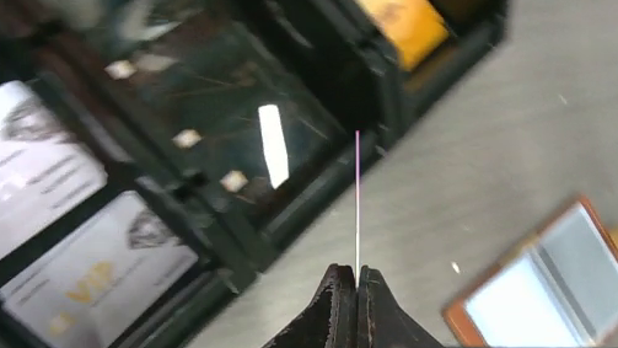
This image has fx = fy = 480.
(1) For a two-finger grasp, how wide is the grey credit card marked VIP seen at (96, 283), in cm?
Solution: about 5.8 cm
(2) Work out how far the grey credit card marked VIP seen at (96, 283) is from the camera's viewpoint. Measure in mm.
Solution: about 265 mm
